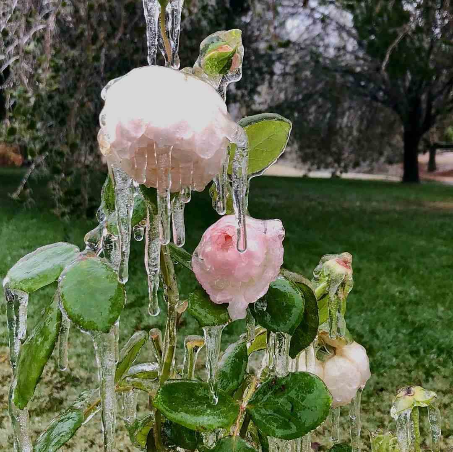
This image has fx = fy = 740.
Let's figure out how wide the pink rose at (237, 265) is. I need it in millimeters.
Answer: 46
check: width of the ice cap on flower at (165, 127) < 90 mm? Return a boolean.
Answer: true
In the real world, how long is the icicle at (240, 185), in millimeters?
Answer: 67
How wide should I open the fingers to get around the icicle at (240, 185), in millimeters?
Answer: 7
Which of the pink rose at (237, 265) or the ice cap on flower at (165, 127) is the shorter distance from the camera?
Answer: ice cap on flower
the depth at the icicle at (240, 185), in millimeters?
Answer: 399
